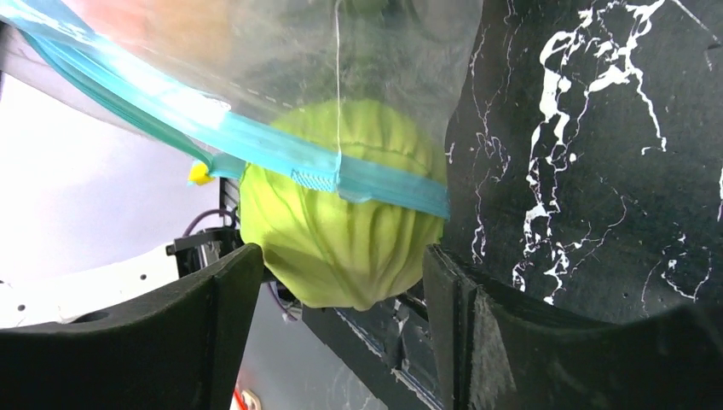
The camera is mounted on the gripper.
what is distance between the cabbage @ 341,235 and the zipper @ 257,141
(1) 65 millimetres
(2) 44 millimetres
(2) 44 millimetres
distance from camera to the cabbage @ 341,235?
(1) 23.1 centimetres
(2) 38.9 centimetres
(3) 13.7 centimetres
(3) 13.7 centimetres
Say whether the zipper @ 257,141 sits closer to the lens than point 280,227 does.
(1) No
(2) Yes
(2) Yes
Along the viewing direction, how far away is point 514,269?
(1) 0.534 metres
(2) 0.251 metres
(2) 0.251 metres
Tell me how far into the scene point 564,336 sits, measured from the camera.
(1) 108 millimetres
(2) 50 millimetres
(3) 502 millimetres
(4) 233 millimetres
(2) 50 millimetres
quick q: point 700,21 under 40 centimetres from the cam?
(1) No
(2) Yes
(2) Yes
